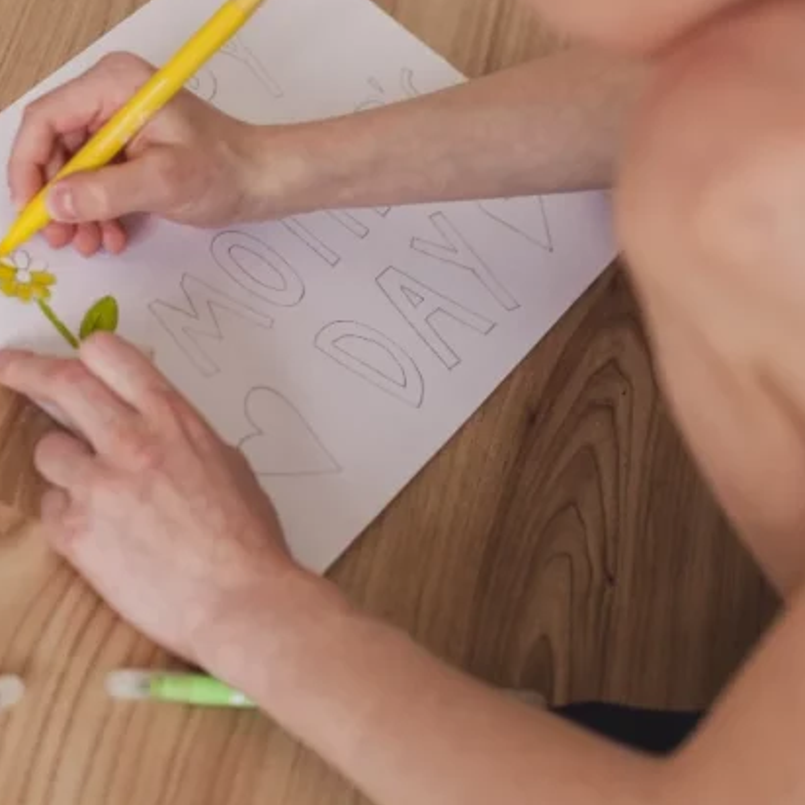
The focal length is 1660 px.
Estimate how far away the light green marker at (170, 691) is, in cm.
59.4
